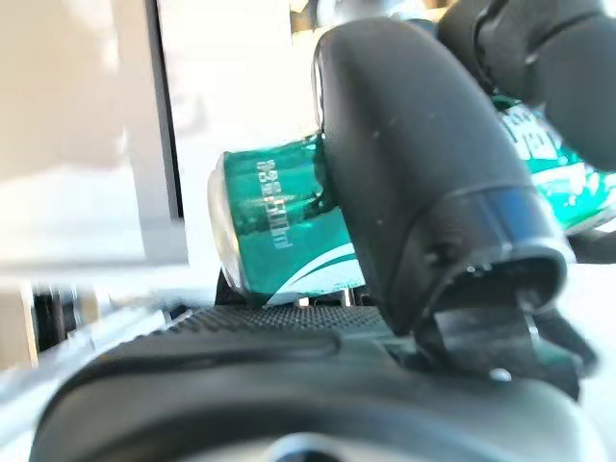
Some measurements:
What distance is point (244,144) from the camera at? ~29.2 centimetres
What distance is point (35,406) from the camera at? ~22.4 centimetres
What distance is point (255,69) from the camera at? ~28.5 centimetres
What distance is point (218,141) from the camera at? ~29.4 centimetres
